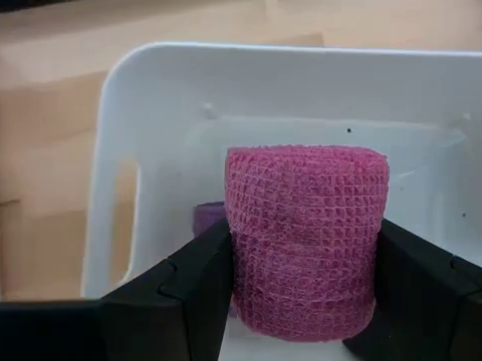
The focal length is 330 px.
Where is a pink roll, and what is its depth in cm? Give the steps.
Position in the image: (305, 240)
Edge pixels: (302, 341), (307, 147)
Size in the image = √((307 − 302)² + (341 − 147)²) = 194 px
Actual size ≈ 5.4 cm
Depth = focal length × actual size ÷ size in the image = 330 × 5.4 ÷ 194 = 9.2 cm
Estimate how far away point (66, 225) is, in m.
0.209
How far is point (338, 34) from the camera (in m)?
0.211
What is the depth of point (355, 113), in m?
0.199
